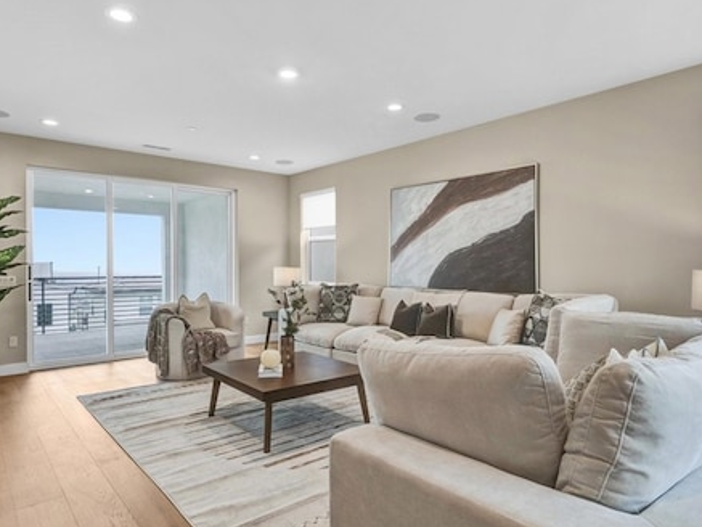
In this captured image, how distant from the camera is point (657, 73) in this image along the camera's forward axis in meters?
3.43

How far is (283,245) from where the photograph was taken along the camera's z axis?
7182 millimetres

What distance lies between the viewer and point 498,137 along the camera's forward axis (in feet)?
14.8

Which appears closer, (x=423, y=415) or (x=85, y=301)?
(x=423, y=415)

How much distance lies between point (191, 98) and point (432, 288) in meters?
3.09

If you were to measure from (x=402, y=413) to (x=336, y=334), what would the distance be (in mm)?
3359

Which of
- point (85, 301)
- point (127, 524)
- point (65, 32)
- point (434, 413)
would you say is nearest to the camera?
point (434, 413)

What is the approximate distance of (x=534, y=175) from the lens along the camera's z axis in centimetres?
422

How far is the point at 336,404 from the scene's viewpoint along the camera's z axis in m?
3.89

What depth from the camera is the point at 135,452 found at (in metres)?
2.87

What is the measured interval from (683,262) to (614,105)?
1336 mm

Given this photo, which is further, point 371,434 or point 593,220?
point 593,220

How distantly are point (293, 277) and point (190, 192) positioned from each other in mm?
1857

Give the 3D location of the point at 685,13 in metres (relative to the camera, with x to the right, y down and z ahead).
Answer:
(1.87, -1.41, 2.61)

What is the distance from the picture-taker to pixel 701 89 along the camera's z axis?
130 inches

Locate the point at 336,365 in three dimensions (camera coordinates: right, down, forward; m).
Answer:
(-0.12, 0.81, 3.64)

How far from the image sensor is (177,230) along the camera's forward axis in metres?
6.03

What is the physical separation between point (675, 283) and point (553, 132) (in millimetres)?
1578

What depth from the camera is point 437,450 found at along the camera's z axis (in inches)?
51.7

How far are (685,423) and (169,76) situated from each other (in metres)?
3.55

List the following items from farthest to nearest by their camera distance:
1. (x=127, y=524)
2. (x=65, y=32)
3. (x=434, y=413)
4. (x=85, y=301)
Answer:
1. (x=85, y=301)
2. (x=65, y=32)
3. (x=127, y=524)
4. (x=434, y=413)

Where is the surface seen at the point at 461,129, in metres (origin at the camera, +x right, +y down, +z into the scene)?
(1.16, -1.41, 4.82)

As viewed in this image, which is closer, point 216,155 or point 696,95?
point 696,95
